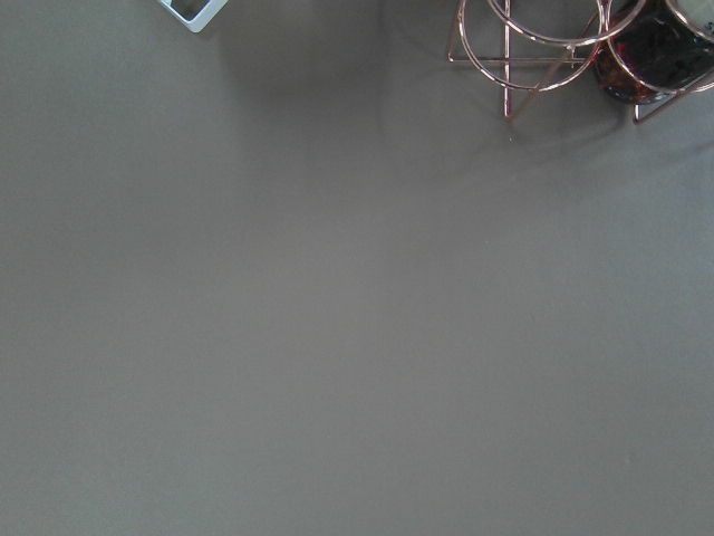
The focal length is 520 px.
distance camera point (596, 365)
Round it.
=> approx. 0.36 meters
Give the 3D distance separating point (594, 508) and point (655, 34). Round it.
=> approx. 0.30 meters
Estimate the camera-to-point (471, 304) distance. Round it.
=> approx. 0.36 meters
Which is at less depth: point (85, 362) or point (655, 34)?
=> point (655, 34)
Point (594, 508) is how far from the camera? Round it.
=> approx. 0.35 meters
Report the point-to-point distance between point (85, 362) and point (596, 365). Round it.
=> approx. 0.36 meters
